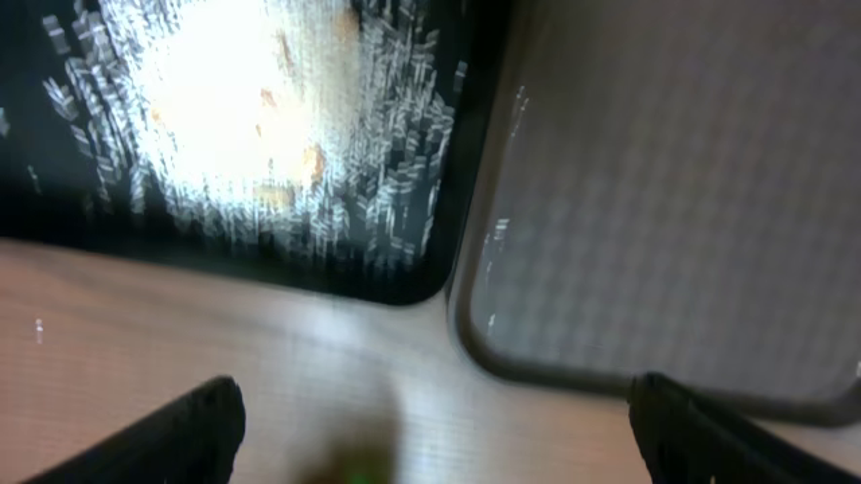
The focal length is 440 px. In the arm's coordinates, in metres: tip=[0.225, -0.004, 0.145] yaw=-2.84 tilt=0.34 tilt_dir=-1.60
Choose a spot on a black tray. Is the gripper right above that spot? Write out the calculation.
Black tray: pixel (43, 215)
Going straight down, the gripper lands at: (401, 267)
Offset right in the picture: about -0.182 m
Offset up in the picture: about 0.030 m
Picture right, in the arm's axes = (cos(yaw), sin(yaw)) = (cos(-2.84), sin(-2.84)) = (-0.955, -0.297)
Picture up, in the arm's axes = (-sin(yaw), cos(yaw)) = (0.297, -0.955)
Move = offset right * picture right + offset up * picture up = -0.182 * (-0.955, -0.297) + 0.030 * (0.297, -0.955) = (0.183, 0.025) m
Target = tip + move = (0.225, -0.004) + (0.183, 0.025) = (0.408, 0.021) m
Length of the move = sqrt(0.183^2 + 0.025^2) = 0.185 m
Lined up (within 0.02 m)? 0.185 >= 0.02, so no
